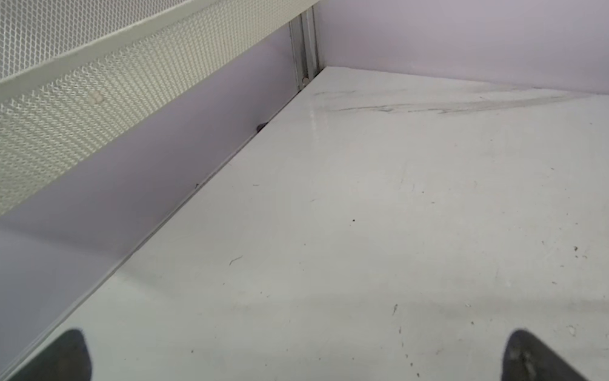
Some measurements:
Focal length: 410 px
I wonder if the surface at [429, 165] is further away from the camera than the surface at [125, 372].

yes

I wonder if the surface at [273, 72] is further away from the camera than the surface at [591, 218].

yes

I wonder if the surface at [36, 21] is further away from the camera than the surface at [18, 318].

no

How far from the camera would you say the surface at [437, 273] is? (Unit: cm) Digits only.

28.6

